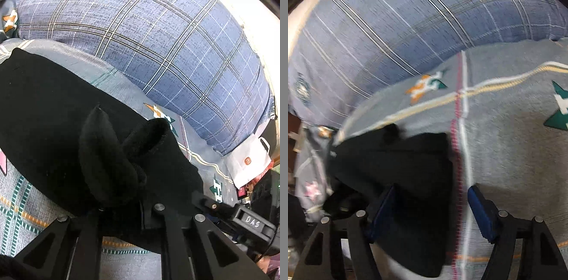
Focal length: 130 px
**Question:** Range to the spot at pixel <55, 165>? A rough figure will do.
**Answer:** About 12 centimetres

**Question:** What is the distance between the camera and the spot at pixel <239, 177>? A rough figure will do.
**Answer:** About 43 centimetres

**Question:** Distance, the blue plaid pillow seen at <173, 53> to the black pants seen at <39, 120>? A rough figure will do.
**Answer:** About 36 centimetres

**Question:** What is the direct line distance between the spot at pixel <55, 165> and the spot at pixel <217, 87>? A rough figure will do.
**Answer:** About 47 centimetres

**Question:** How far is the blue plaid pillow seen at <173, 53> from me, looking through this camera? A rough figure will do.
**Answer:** About 31 centimetres

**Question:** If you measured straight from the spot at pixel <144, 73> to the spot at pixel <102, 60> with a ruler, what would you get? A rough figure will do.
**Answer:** About 12 centimetres

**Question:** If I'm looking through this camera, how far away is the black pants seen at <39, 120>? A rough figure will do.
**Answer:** About 13 centimetres

